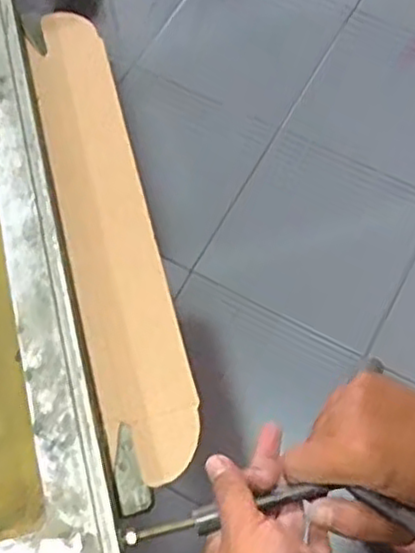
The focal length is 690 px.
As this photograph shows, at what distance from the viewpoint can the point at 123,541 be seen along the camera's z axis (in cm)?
38.4

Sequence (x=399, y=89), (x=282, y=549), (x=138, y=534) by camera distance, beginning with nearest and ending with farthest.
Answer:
(x=282, y=549) < (x=138, y=534) < (x=399, y=89)

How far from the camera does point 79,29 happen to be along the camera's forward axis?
1.797 feet

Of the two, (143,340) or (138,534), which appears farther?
(143,340)

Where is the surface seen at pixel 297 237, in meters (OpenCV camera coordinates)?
(0.201, -0.087, 1.531)

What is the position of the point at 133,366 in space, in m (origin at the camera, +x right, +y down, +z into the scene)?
(-0.048, 0.058, 0.451)

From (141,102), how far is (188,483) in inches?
33.76

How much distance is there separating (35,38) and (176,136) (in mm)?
1073

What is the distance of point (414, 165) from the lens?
1.887 meters

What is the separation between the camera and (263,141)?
160.7cm

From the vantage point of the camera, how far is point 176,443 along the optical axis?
421 millimetres

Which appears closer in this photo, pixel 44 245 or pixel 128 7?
pixel 44 245

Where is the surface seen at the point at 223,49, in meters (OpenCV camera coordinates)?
(0.039, -0.545, 1.651)

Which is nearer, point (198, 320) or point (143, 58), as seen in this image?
point (198, 320)

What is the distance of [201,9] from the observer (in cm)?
162.9

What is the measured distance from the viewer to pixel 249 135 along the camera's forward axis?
64.00 inches

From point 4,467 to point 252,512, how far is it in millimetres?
156

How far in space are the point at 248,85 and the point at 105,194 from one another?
131.8 cm

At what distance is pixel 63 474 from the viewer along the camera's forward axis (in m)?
0.392

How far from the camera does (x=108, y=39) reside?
159.5 cm

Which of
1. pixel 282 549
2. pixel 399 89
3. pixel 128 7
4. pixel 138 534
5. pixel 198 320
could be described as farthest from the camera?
pixel 399 89

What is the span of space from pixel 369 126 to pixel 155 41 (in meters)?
0.602

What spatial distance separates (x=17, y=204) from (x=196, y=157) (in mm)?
1189
